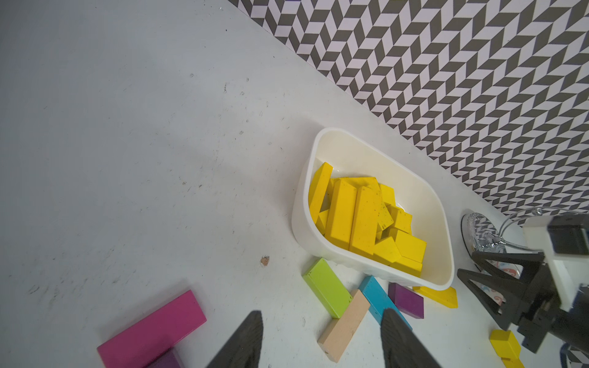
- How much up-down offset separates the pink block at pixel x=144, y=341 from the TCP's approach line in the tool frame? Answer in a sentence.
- Moving 73 millimeters down aligns it.
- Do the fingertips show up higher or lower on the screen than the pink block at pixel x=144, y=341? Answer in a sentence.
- The fingertips are higher in the picture.
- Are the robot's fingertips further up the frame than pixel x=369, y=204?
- No.
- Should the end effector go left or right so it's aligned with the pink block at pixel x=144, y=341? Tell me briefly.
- Left, judging by the image.
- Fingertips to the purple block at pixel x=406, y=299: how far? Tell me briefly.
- My estimate: 265 millimeters.
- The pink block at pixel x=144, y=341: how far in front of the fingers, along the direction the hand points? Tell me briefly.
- Around 29 millimeters forward.
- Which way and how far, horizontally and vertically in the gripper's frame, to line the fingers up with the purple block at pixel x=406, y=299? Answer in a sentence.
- It's 138 millimeters right and 174 millimeters down.
